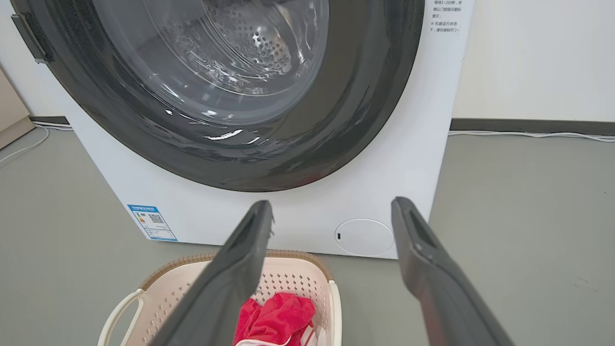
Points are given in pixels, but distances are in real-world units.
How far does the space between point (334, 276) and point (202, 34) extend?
489 millimetres

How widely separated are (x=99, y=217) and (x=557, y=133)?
1390 millimetres

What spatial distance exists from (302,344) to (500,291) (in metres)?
0.379

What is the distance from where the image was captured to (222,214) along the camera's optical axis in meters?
0.629

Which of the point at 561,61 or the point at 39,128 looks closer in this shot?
the point at 561,61

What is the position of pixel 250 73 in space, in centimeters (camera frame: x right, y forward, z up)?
(-8.5, 46.0, 15.0)

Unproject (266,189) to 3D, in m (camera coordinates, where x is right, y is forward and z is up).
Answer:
(-0.067, 0.503, -0.028)

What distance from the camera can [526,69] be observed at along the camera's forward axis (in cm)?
87.3

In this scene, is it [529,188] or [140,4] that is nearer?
[140,4]

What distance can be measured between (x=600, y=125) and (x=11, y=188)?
1.941 meters

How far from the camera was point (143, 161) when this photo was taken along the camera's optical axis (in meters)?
0.579

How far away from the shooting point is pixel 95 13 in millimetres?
421

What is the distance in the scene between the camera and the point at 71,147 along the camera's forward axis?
1.175 metres

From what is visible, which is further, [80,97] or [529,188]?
[529,188]

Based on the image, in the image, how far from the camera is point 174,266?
20.00 inches

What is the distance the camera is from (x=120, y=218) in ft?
2.635

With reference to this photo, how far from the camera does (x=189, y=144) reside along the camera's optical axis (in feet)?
1.638

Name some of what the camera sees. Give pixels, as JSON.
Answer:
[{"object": "laundry basket", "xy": [173, 292]}]
